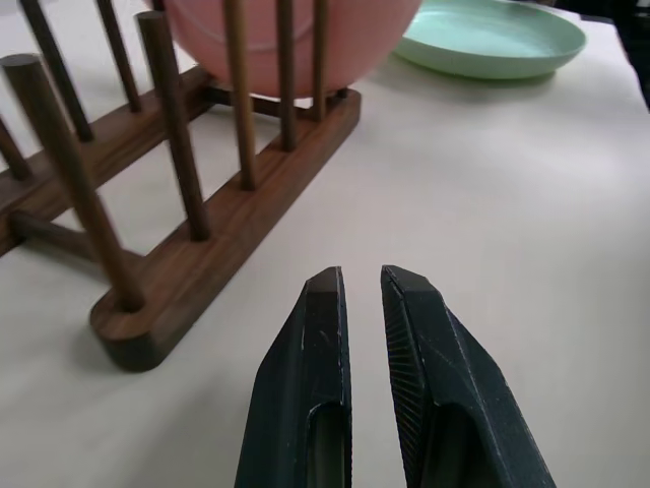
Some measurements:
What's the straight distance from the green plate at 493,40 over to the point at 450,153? 235 millimetres
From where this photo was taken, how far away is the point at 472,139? 265 millimetres
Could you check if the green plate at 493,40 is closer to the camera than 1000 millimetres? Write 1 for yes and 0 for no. 1
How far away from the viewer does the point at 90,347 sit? 144 millimetres
